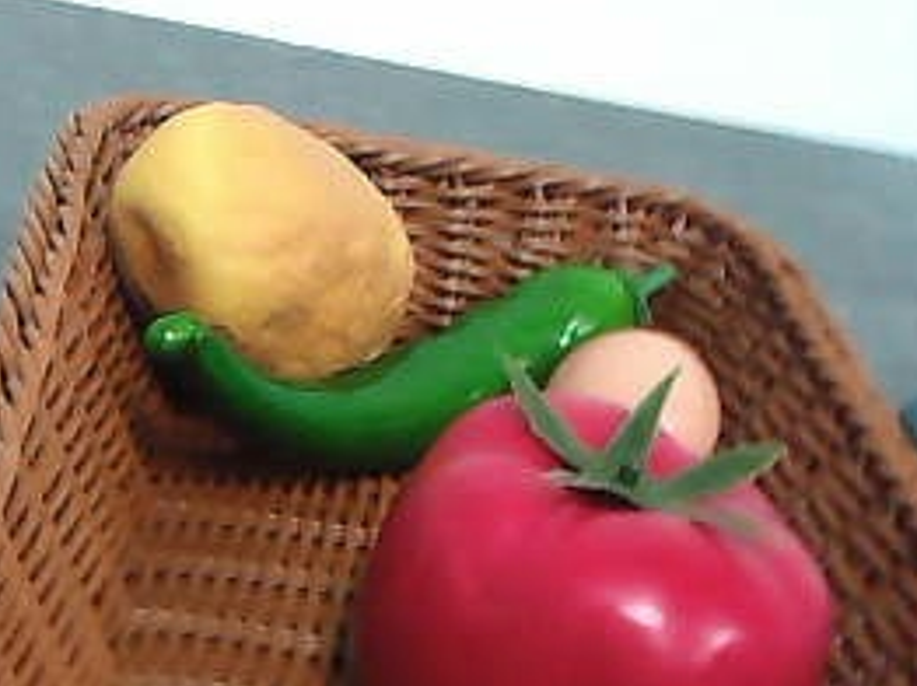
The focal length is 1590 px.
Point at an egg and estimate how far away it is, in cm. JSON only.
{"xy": [621, 362], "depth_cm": 38.2}
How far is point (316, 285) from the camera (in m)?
0.360
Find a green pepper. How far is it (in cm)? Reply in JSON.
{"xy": [379, 414], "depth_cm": 37.3}
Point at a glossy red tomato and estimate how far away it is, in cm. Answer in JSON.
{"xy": [589, 670], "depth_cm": 25.0}
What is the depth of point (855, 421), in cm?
35.0
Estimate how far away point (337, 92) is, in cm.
66.8
